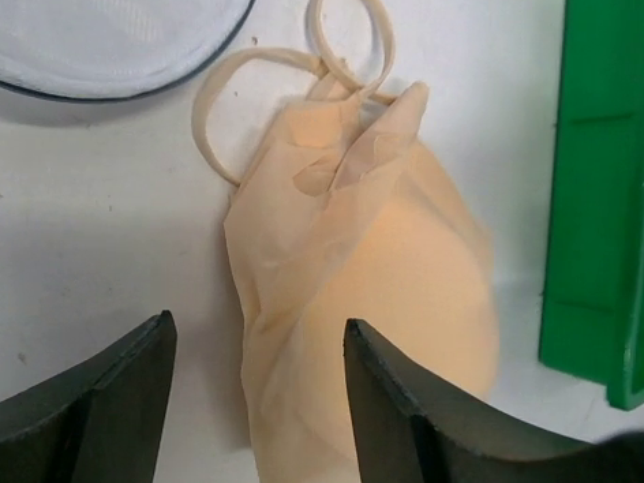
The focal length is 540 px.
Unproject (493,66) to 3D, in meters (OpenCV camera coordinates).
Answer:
(0.099, -0.102, 0.322)

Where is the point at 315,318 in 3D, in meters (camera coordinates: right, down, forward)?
(-0.002, 0.027, 0.185)

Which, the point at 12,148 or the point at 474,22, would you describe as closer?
the point at 12,148

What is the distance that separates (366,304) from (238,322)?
0.176 feet

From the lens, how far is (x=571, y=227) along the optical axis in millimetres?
369

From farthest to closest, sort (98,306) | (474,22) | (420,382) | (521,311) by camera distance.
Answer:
(521,311), (474,22), (98,306), (420,382)

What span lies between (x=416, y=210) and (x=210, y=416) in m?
0.118

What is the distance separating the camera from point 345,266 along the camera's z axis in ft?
0.637

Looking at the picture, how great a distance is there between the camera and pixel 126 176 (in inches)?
7.04

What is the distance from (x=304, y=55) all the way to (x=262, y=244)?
90 mm

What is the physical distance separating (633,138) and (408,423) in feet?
1.052

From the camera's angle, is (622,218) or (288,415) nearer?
(288,415)

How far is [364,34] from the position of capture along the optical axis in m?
0.250

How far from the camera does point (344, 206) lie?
0.197 metres

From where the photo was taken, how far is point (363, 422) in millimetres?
119

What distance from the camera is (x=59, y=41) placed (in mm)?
145

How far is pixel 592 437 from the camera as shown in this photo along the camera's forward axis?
48.1cm

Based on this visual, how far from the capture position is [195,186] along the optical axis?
7.76 inches

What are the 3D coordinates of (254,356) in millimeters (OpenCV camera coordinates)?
(-23, 39, 178)

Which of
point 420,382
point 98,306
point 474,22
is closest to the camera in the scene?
point 420,382

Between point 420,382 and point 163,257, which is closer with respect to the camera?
point 420,382

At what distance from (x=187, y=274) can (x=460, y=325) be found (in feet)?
0.377
